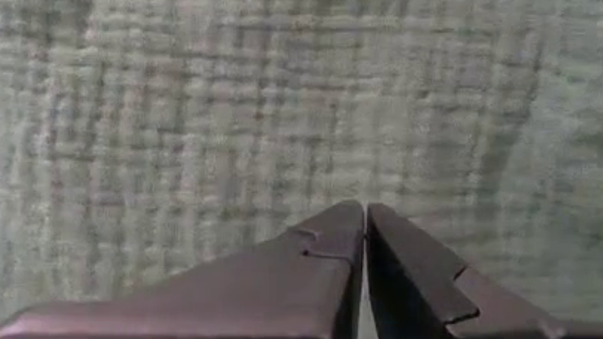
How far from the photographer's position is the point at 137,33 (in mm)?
131

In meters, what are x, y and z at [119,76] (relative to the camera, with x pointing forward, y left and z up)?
(0.132, 0.050, 0.025)

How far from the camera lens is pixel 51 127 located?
0.133 meters

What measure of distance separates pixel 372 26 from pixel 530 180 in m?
0.062

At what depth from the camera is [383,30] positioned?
13.1 cm

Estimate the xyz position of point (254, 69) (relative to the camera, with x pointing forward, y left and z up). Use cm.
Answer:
(13.2, 1.3, 2.8)

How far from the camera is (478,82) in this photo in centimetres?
13.0

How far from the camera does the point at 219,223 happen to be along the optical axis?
0.135 meters

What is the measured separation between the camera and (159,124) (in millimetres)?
133

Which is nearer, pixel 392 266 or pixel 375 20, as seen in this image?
pixel 392 266

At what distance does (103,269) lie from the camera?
13.7 centimetres

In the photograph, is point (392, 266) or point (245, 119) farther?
point (245, 119)

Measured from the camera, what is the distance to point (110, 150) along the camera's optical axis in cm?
13.4

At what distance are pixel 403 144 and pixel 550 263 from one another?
0.055 m

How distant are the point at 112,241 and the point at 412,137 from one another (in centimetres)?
8.8

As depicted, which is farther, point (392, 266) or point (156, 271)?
point (156, 271)

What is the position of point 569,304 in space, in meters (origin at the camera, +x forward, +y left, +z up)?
(0.139, -0.078, -0.039)

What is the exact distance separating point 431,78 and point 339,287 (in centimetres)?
8.7

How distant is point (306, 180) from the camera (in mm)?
134

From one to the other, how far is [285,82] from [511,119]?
0.063 meters

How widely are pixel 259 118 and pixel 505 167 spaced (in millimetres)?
70
